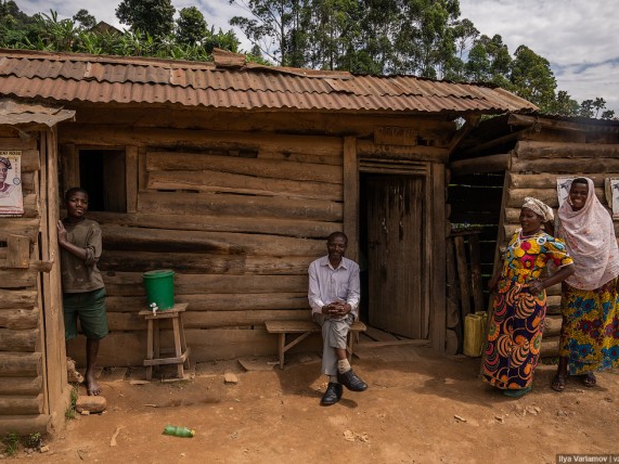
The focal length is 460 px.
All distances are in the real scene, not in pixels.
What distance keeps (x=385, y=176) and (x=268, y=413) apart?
380cm

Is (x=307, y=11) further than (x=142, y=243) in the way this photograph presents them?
Yes

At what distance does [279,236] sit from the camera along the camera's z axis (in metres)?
5.35

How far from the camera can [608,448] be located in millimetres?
3661

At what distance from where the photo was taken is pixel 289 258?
5402 mm

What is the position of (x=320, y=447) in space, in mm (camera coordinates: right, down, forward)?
(86, 1715, 3655)

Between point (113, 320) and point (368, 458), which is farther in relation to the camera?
point (113, 320)

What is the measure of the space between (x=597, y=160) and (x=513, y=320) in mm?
2392

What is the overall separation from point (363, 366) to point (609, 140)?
402 centimetres

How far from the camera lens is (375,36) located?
75.2 feet

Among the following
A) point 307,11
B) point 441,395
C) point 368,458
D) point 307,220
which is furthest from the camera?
point 307,11

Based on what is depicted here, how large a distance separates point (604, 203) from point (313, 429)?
13.9 feet

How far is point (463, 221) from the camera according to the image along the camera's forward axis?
6.47 meters

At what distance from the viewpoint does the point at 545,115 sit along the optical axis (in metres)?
4.88

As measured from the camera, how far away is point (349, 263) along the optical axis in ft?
16.4

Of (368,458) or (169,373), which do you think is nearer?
(368,458)

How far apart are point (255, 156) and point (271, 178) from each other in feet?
1.02

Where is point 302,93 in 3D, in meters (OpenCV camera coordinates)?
(-0.07, -1.52, 5.04)

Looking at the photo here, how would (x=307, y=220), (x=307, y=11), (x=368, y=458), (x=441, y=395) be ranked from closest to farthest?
(x=368, y=458), (x=441, y=395), (x=307, y=220), (x=307, y=11)

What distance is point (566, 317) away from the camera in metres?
4.71

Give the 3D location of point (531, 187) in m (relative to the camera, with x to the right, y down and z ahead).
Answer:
(2.46, -0.50, 5.08)

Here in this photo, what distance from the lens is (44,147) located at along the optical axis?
3717 millimetres

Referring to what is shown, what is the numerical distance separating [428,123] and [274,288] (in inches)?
110
